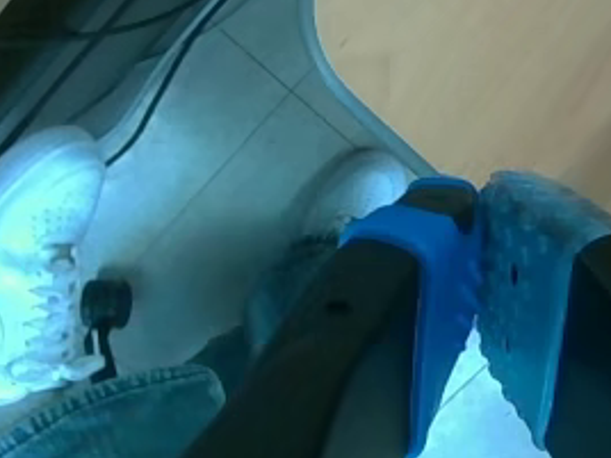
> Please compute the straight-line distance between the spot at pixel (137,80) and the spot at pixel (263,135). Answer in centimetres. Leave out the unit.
17.7
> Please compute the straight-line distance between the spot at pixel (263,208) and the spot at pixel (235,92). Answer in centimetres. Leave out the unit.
16.2
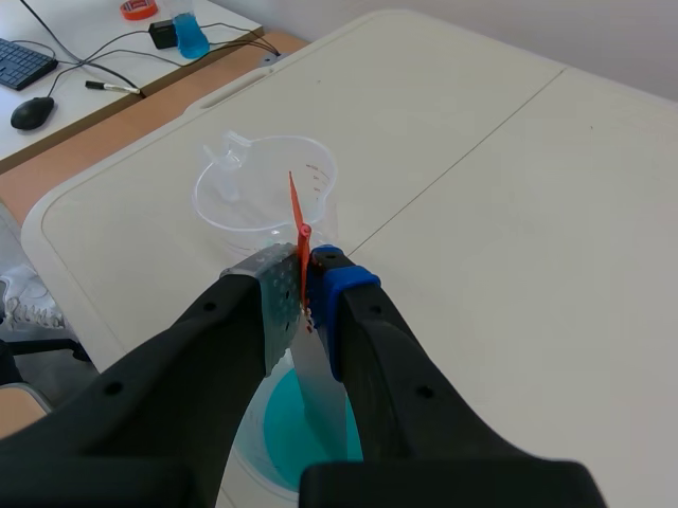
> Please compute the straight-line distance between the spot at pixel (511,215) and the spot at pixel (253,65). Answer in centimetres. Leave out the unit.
79.1
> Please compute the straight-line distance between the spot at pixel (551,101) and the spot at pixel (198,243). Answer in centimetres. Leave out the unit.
38.5
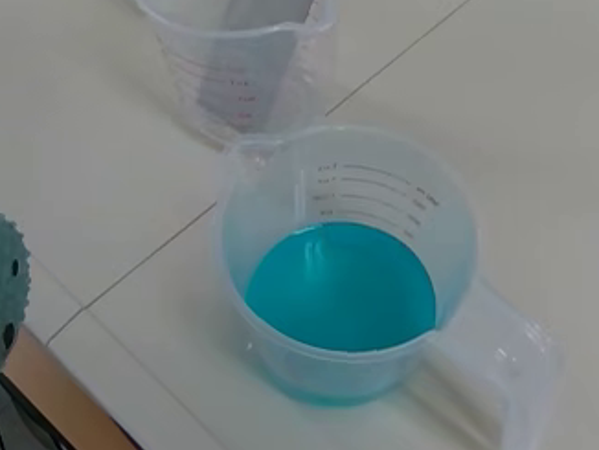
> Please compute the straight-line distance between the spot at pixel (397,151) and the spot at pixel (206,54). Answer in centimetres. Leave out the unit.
9.1
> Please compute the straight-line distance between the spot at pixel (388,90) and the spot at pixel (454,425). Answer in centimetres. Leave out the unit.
18.7
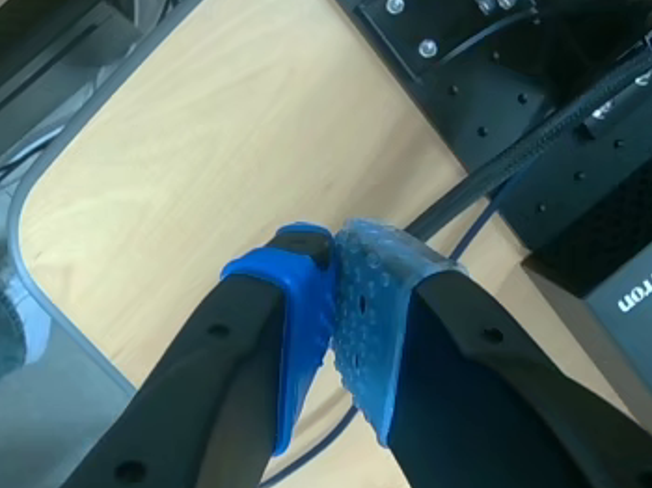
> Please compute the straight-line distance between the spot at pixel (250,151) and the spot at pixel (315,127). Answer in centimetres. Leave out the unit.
4.1
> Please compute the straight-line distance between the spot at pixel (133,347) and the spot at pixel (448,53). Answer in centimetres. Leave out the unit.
25.2
